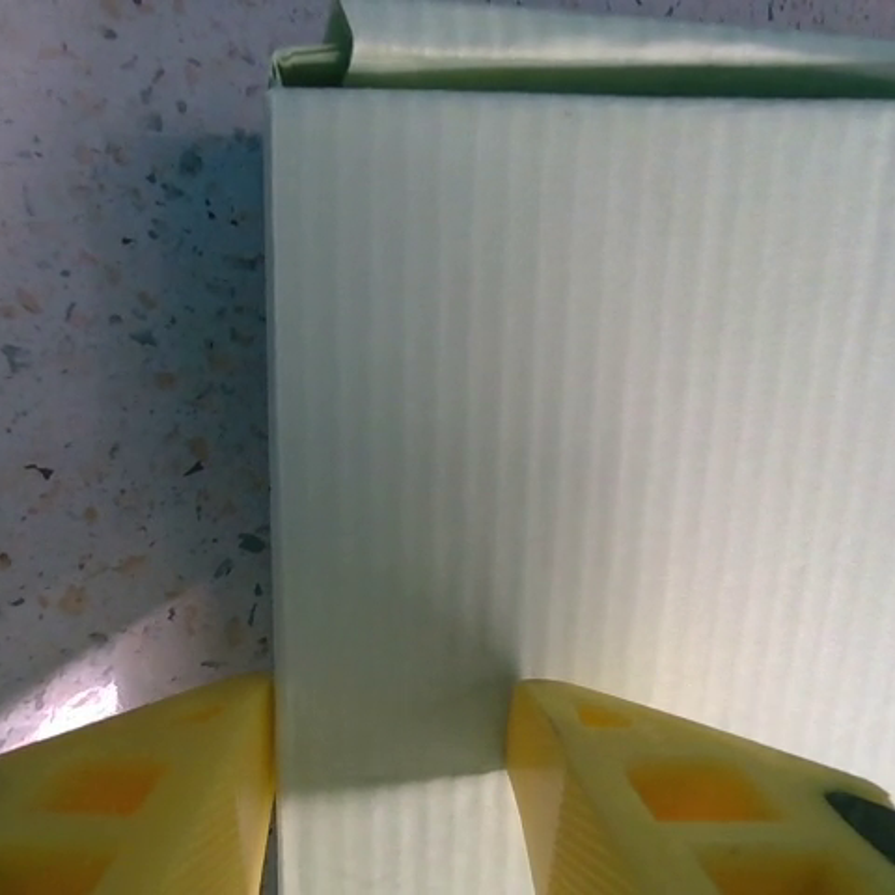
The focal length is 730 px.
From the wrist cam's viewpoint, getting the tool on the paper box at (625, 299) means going up.
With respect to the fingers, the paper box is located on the right.
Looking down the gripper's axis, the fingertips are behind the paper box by 1.5 centimeters.
